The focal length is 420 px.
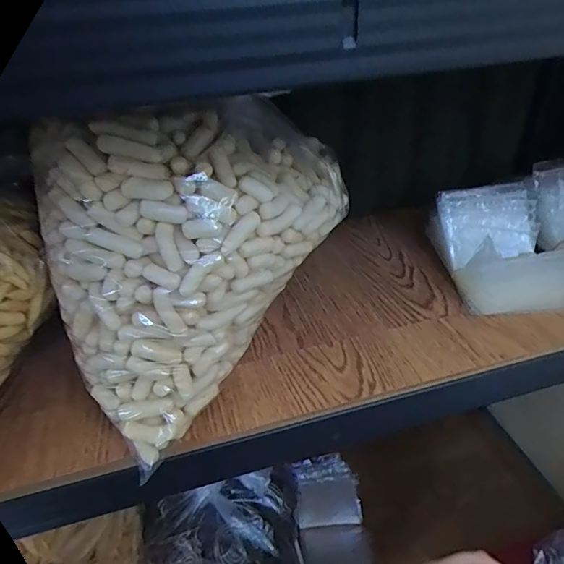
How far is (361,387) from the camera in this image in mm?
361

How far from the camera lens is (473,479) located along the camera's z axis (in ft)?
2.635

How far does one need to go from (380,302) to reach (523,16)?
11.83 inches

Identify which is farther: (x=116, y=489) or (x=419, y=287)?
(x=419, y=287)

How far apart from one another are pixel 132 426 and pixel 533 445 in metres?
0.825

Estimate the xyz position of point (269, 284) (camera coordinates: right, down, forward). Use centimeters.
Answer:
(-1.0, 0.2, 34.6)

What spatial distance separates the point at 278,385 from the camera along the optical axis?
1.217 feet

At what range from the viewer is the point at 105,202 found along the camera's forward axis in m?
0.280

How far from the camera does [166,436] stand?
1.021 feet

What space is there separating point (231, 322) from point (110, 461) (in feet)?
0.452

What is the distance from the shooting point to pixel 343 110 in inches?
19.12

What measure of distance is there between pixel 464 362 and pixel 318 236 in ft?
0.568

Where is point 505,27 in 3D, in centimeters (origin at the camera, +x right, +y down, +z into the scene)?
(10.4, -11.8, 19.6)

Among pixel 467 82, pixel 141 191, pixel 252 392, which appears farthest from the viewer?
pixel 467 82

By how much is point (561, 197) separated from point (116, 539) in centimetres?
66.8

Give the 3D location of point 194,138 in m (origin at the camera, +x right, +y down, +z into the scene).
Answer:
(-0.063, -0.103, 0.303)

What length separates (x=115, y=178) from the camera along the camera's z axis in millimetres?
277

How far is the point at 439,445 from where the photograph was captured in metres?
0.838

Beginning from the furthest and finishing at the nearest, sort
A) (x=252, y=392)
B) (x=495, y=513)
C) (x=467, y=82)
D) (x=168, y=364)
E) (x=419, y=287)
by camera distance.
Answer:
1. (x=495, y=513)
2. (x=467, y=82)
3. (x=419, y=287)
4. (x=252, y=392)
5. (x=168, y=364)

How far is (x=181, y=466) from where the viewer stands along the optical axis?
0.331m

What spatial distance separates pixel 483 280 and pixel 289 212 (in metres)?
0.228

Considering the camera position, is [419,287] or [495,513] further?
[495,513]

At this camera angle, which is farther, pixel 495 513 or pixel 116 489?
pixel 495 513
